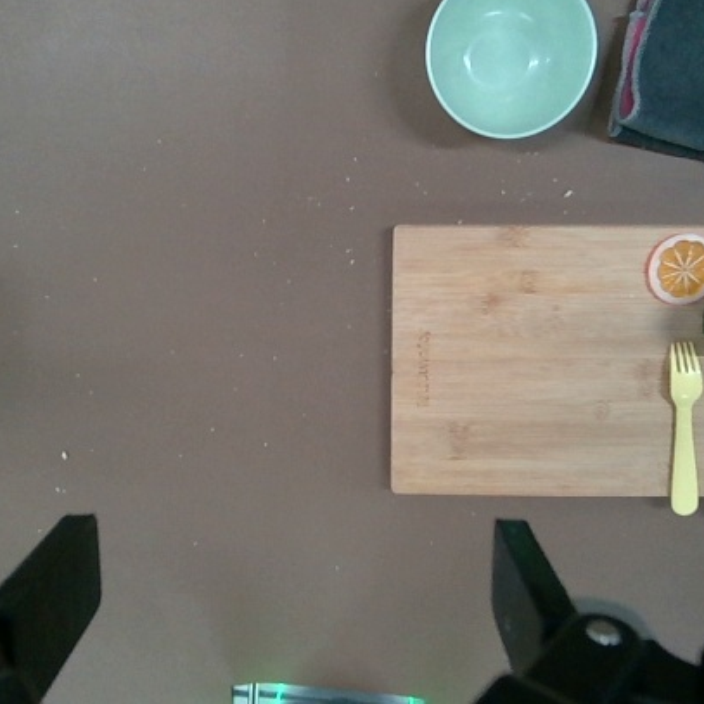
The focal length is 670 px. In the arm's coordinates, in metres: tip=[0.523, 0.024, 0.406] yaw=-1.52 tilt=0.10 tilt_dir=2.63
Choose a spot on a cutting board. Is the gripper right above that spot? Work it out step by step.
Cutting board: pixel (533, 332)
Going straight down, the gripper lands at: (355, 265)
Offset right in the image ≈ 0.148 m
Offset up in the image ≈ -0.056 m
Image right, in the arm's axes = (cos(yaw), sin(yaw)) = (cos(-1.52), sin(-1.52)) = (0.051, -0.999)
Image up, in the arm's axes = (-sin(yaw), cos(yaw)) = (0.999, 0.051)
Move = offset right * image right + offset up * image up = 0.148 * (0.051, -0.999) + (-0.056) * (0.999, 0.051) = (-0.048, -0.151) m
Target = tip + move = (0.523, 0.024) + (-0.048, -0.151) = (0.475, -0.127) m
Distance to move = sqrt((-0.048)^2 + (-0.151)^2) = 0.158 m
Lined up (within 0.02 m)? 0.158 >= 0.02, so no
